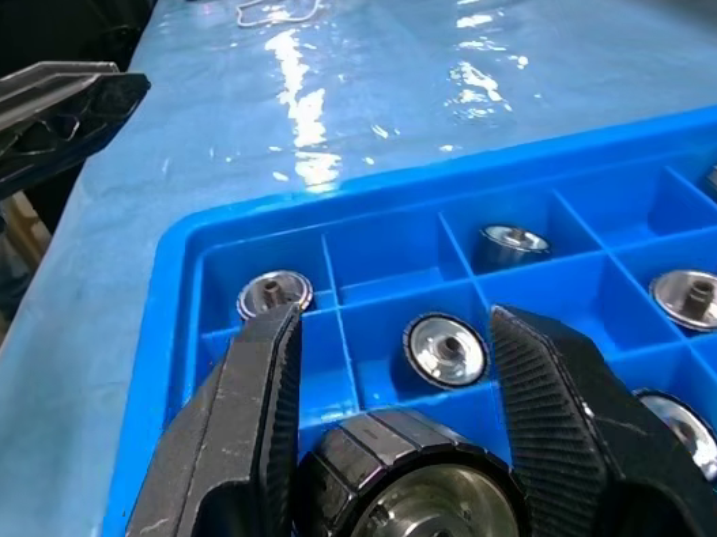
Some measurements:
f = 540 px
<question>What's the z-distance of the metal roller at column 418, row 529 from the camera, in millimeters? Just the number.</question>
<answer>76</answer>
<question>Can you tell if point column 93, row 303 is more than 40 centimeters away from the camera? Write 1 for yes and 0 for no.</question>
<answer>0</answer>
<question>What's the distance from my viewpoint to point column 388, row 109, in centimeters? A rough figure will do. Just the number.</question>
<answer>44</answer>
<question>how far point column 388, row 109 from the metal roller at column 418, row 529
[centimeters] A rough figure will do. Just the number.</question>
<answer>40</answer>
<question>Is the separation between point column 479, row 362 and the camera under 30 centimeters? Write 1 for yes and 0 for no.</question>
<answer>1</answer>
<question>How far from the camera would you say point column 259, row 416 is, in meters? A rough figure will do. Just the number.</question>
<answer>0.07</answer>
